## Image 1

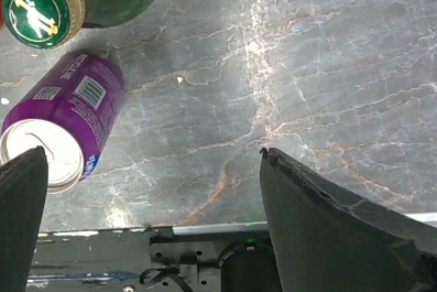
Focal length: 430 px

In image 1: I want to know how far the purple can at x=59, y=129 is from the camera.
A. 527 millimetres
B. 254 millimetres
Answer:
B
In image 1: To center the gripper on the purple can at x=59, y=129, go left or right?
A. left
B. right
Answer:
A
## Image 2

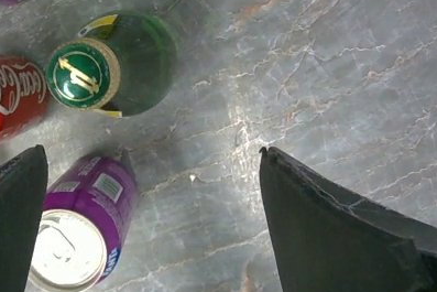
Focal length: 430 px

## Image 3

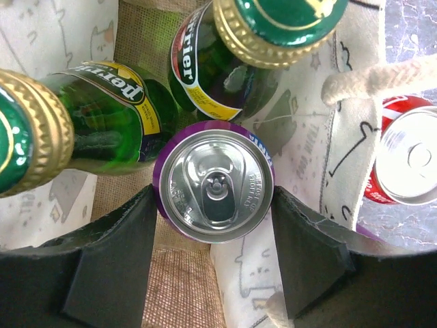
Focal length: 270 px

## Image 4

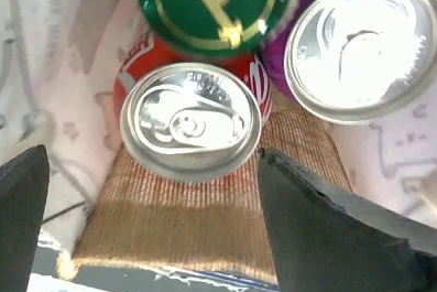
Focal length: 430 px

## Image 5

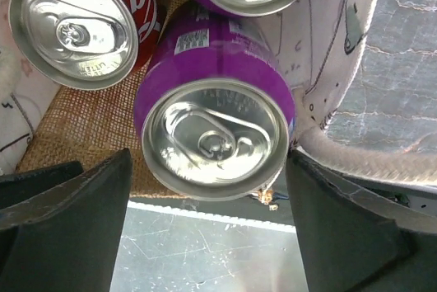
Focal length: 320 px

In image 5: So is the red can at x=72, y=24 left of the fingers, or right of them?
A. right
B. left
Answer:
B
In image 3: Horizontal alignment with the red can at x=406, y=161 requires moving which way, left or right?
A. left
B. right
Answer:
B
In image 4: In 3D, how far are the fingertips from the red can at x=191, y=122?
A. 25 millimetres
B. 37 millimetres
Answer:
A
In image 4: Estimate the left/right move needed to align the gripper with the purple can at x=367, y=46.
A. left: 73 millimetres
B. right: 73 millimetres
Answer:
B
